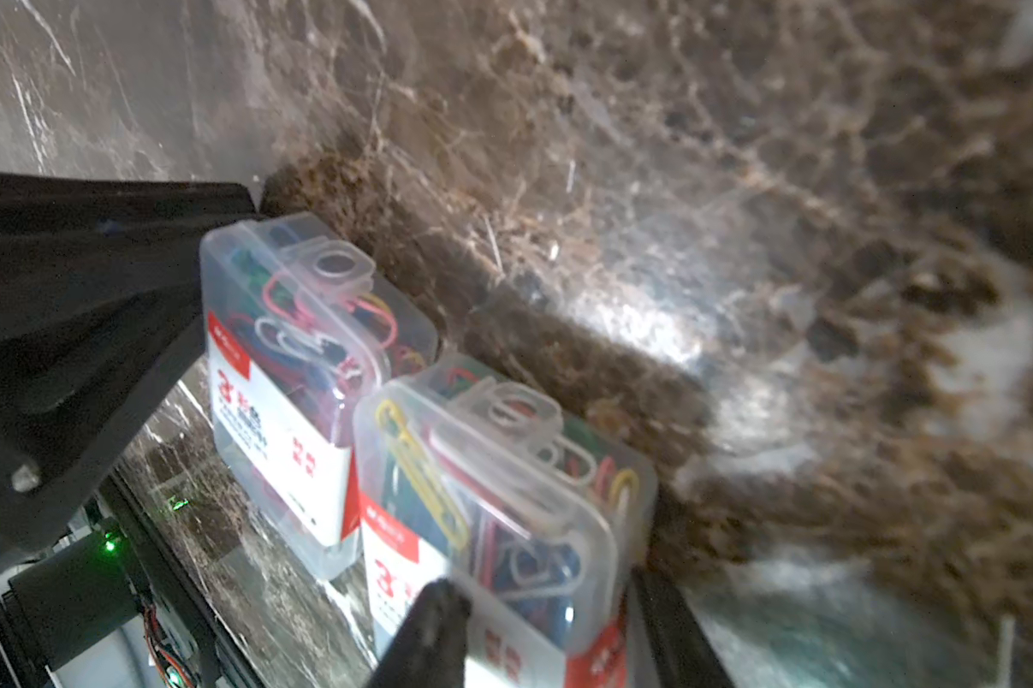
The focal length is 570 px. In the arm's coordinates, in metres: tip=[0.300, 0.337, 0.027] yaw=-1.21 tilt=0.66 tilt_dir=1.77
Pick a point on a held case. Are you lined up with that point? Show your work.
Held case: at (501, 504)
Going straight down, the gripper lands at: (550, 602)
Error right in the image ≈ -0.005 m
Error up in the image ≈ 0.020 m
Image right, in the arm's axes = (cos(yaw), sin(yaw)) = (cos(-1.21), sin(-1.21)) = (0.353, -0.936)
Image up, in the arm's axes = (-sin(yaw), cos(yaw)) = (0.936, 0.353)
Move = error right * image right + error up * image up = -0.005 * (0.353, -0.936) + 0.020 * (0.936, 0.353) = (0.017, 0.012) m
Goal = tip + move = (0.300, 0.337) + (0.017, 0.012) = (0.317, 0.349) m
Length of the move = sqrt(0.017^2 + 0.012^2) = 0.021 m
Lined up (within 0.02 m)? 0.021 >= 0.02, so no
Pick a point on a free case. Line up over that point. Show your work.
Free case: at (297, 343)
Going straight down, the gripper lands at: (550, 602)
Error right in the image ≈ -0.056 m
Error up in the image ≈ 0.030 m
Image right, in the arm's axes = (cos(yaw), sin(yaw)) = (cos(-1.21), sin(-1.21)) = (0.353, -0.936)
Image up, in the arm's axes = (-sin(yaw), cos(yaw)) = (0.936, 0.353)
Move = error right * image right + error up * image up = -0.056 * (0.353, -0.936) + 0.030 * (0.936, 0.353) = (0.008, 0.063) m
Goal = tip + move = (0.300, 0.337) + (0.008, 0.063) = (0.308, 0.400) m
Length of the move = sqrt(0.008^2 + 0.063^2) = 0.064 m
Lined up before the move (within 0.02 m)? 0.064 >= 0.02, so no
